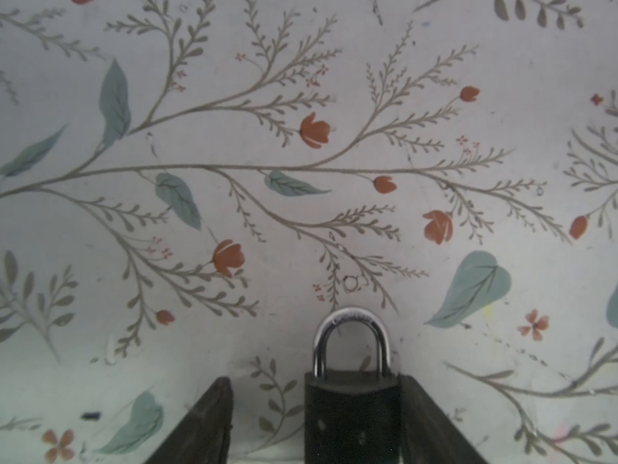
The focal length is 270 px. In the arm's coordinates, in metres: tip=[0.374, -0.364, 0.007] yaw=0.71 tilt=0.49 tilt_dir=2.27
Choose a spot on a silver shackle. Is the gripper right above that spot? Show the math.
Silver shackle: at (344, 315)
Spot straight below the gripper: (315, 394)
Error right in the image ≈ 0.010 m
Error up in the image ≈ 0.024 m
Image right, in the arm's axes = (cos(yaw), sin(yaw)) = (cos(0.71), sin(0.71)) = (0.758, 0.652)
Image up, in the arm's axes = (-sin(yaw), cos(yaw)) = (-0.652, 0.758)
Move = error right * image right + error up * image up = 0.010 * (0.758, 0.652) + 0.024 * (-0.652, 0.758) = (-0.008, 0.025) m
New position = tip + move = (0.374, -0.364) + (-0.008, 0.025) = (0.366, -0.339) m
Distance to move = sqrt((-0.008)^2 + 0.025^2) = 0.026 m
Lined up (within 0.02 m)? 0.026 >= 0.02, so no
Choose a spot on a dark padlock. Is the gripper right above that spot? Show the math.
Dark padlock: at (352, 400)
Spot straight below the gripper: (315, 394)
Error right in the image ≈ 0.012 m
Error up in the image ≈ 0.003 m
Image right, in the arm's axes = (cos(yaw), sin(yaw)) = (cos(0.71), sin(0.71)) = (0.758, 0.652)
Image up, in the arm's axes = (-sin(yaw), cos(yaw)) = (-0.652, 0.758)
Move = error right * image right + error up * image up = 0.012 * (0.758, 0.652) + 0.003 * (-0.652, 0.758) = (0.007, 0.010) m
New position = tip + move = (0.374, -0.364) + (0.007, 0.010) = (0.381, -0.354) m
Distance to move = sqrt(0.007^2 + 0.010^2) = 0.012 m
Lined up (within 0.02 m)? 0.012 < 0.02, so yes
